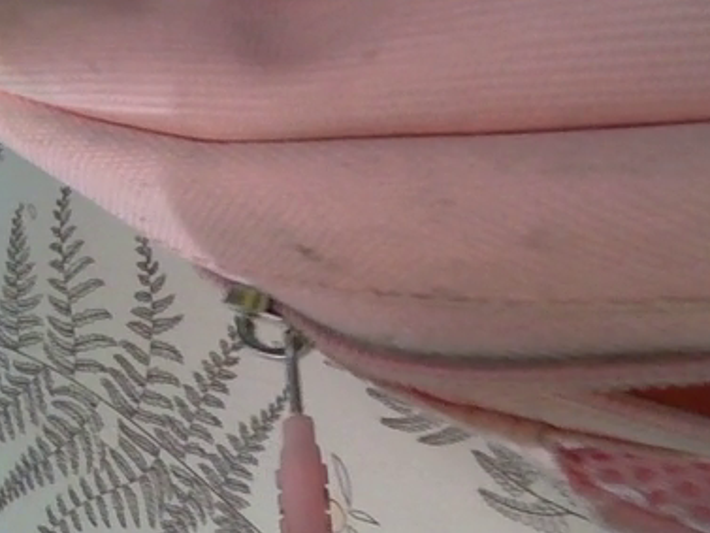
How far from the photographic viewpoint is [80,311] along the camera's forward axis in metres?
0.203

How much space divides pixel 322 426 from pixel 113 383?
65 millimetres

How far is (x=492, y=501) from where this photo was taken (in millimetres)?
146

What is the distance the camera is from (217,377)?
0.587 ft

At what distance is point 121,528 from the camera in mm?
184

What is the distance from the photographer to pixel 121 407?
0.626 ft

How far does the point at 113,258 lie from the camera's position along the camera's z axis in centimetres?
20.0

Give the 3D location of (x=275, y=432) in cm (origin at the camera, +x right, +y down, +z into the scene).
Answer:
(-1.9, 3.9, 17.0)

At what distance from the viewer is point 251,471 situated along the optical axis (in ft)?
0.560

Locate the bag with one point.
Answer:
(486, 164)

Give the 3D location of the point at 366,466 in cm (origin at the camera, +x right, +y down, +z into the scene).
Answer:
(0.2, 4.4, 15.9)

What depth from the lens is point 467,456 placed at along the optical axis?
0.491 ft
